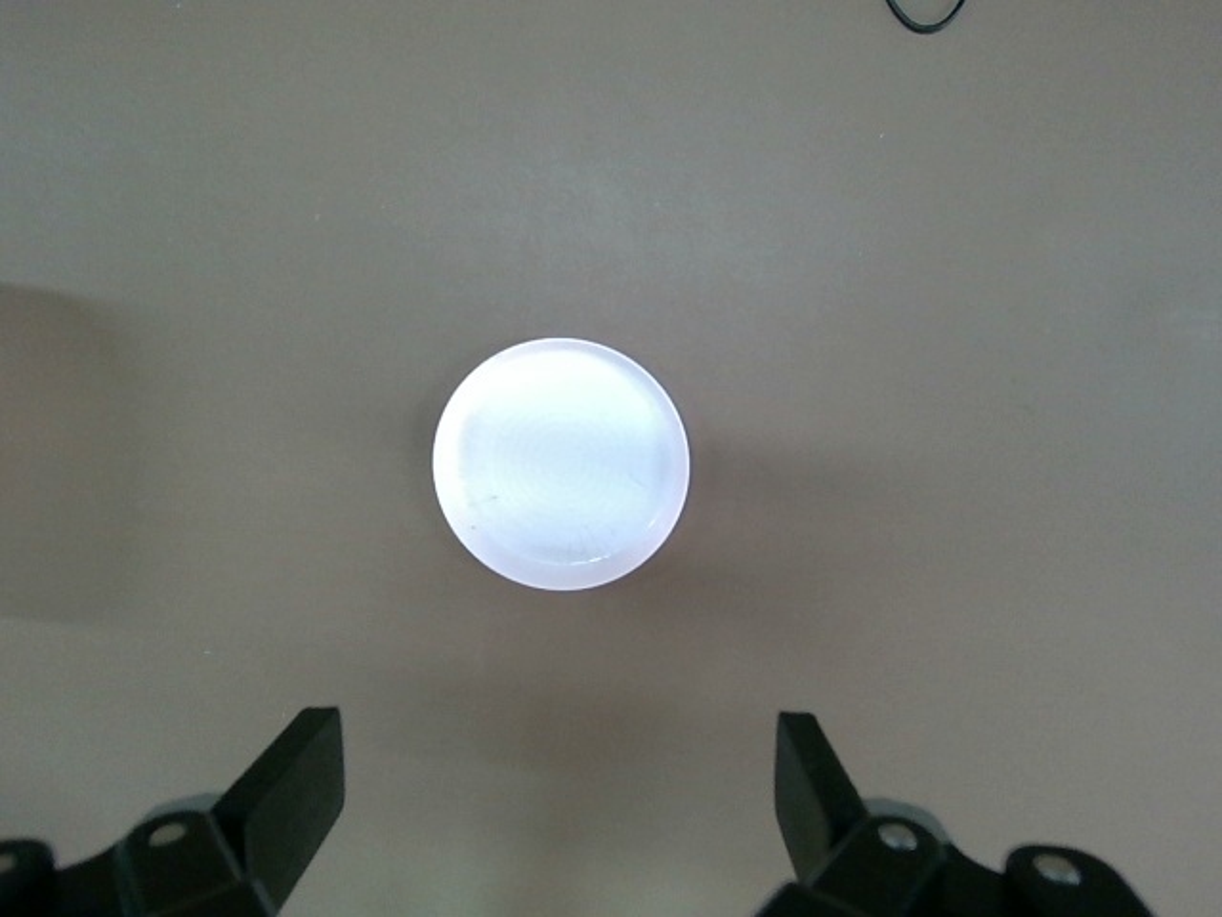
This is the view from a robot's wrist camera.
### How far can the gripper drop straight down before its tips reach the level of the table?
39.0 centimetres

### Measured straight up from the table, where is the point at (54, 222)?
0.0 centimetres

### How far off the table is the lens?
53.9 centimetres

